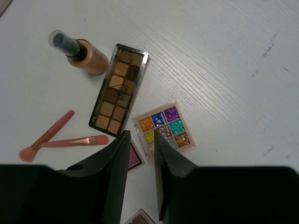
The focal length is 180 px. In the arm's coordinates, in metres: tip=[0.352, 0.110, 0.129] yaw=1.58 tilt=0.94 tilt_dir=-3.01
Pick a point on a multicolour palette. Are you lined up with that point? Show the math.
Multicolour palette: at (163, 127)
Where the gripper would land if it went straight down: (157, 130)
Offset right in the image ~ 0.008 m
Offset up in the image ~ 0.004 m
Image right, in the arm's axes = (cos(yaw), sin(yaw)) = (cos(1.58), sin(1.58)) = (-0.009, 1.000)
Image up, in the arm's axes = (-sin(yaw), cos(yaw)) = (-1.000, -0.009)
Move = offset right * image right + offset up * image up = 0.008 * (-0.009, 1.000) + 0.004 * (-1.000, -0.009) = (-0.004, 0.008) m
New position = tip + move = (0.352, 0.110) + (-0.004, 0.008) = (0.348, 0.118) m
Length of the move = sqrt((-0.004)**2 + 0.008**2) = 0.009 m
Lined up (within 0.02 m)? 0.009 < 0.02, so yes
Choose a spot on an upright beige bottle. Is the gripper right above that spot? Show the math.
Upright beige bottle: at (86, 56)
Where the gripper would land if it went straight down: (157, 130)
Offset right in the image ~ -0.084 m
Offset up in the image ~ 0.092 m
Image right, in the arm's axes = (cos(yaw), sin(yaw)) = (cos(1.58), sin(1.58)) = (-0.009, 1.000)
Image up, in the arm's axes = (-sin(yaw), cos(yaw)) = (-1.000, -0.009)
Move = offset right * image right + offset up * image up = -0.084 * (-0.009, 1.000) + 0.092 * (-1.000, -0.009) = (-0.091, -0.085) m
New position = tip + move = (0.352, 0.110) + (-0.091, -0.085) = (0.261, 0.025) m
Length of the move = sqrt((-0.091)**2 + (-0.085)**2) = 0.125 m
Lined up (within 0.02 m)? 0.125 >= 0.02, so no
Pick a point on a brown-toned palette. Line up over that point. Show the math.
Brown-toned palette: at (118, 89)
Where the gripper would land if it went straight down: (157, 130)
Offset right in the image ~ -0.057 m
Offset up in the image ~ 0.059 m
Image right, in the arm's axes = (cos(yaw), sin(yaw)) = (cos(1.58), sin(1.58)) = (-0.009, 1.000)
Image up, in the arm's axes = (-sin(yaw), cos(yaw)) = (-1.000, -0.009)
Move = offset right * image right + offset up * image up = -0.057 * (-0.009, 1.000) + 0.059 * (-1.000, -0.009) = (-0.058, -0.058) m
New position = tip + move = (0.352, 0.110) + (-0.058, -0.058) = (0.294, 0.052) m
Length of the move = sqrt((-0.058)**2 + (-0.058)**2) = 0.082 m
Lined up already (within 0.02 m)? 0.082 >= 0.02, so no
